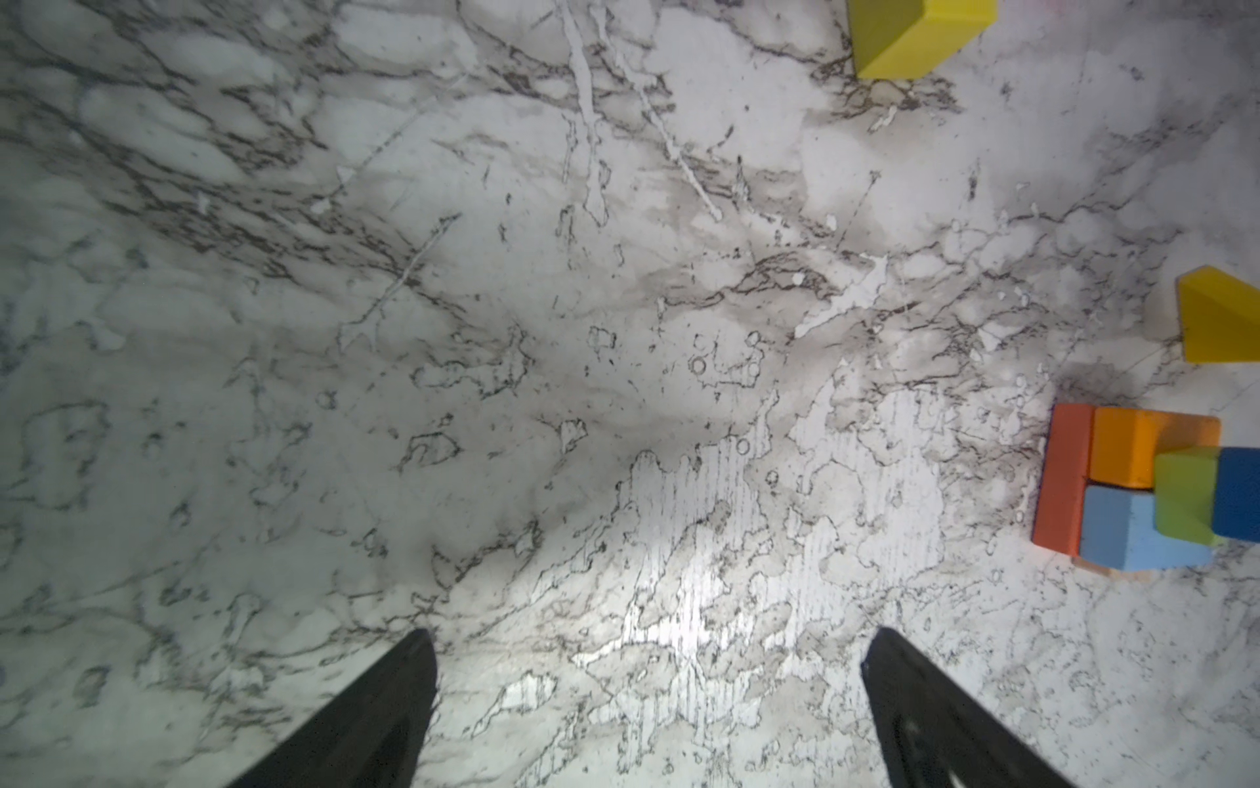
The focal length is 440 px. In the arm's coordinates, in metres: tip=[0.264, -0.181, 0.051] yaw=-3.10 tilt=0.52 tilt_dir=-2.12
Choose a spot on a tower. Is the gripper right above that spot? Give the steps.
Tower: at (1125, 491)
Spot straight below the gripper: (598, 571)
Error right in the picture ≈ 0.202 m
Error up in the picture ≈ 0.017 m
Picture right, in the arm's axes = (cos(yaw), sin(yaw)) = (cos(-3.10), sin(-3.10)) = (-0.999, -0.042)
Picture up, in the arm's axes = (-sin(yaw), cos(yaw)) = (0.042, -0.999)
Move = error right × picture right + error up × picture up = 0.202 × (-0.999, -0.042) + 0.017 × (0.042, -0.999) = (-0.201, -0.025) m
Goal = tip + move = (0.264, -0.181) + (-0.201, -0.025) = (0.063, -0.206) m
Length of the move = √((-0.201)² + (-0.025)²) = 0.203 m
Lined up (within 0.02 m)? 0.203 ≥ 0.02, so no
